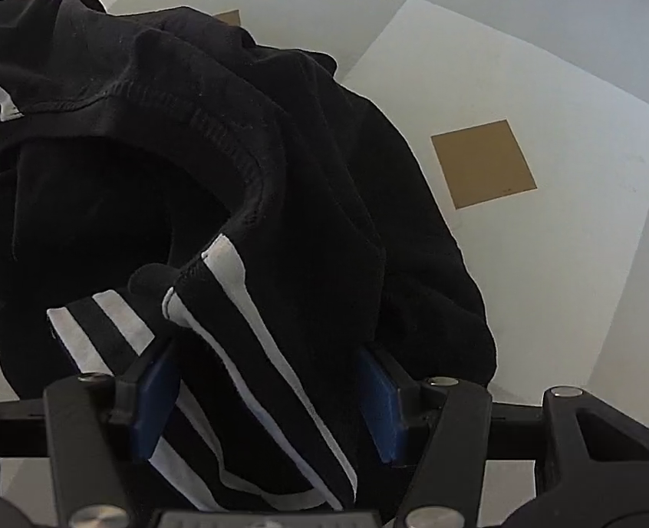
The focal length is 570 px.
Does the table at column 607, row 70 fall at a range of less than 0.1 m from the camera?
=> No.
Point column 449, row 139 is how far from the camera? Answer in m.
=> 0.271 m.
